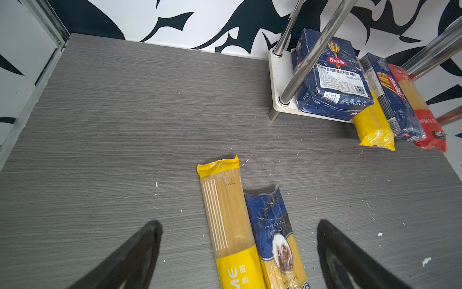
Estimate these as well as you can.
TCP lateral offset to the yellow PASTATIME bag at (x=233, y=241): 0.4 cm to the left
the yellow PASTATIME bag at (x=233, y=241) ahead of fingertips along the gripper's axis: 10.5 cm
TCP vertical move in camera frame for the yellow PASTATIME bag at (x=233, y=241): down
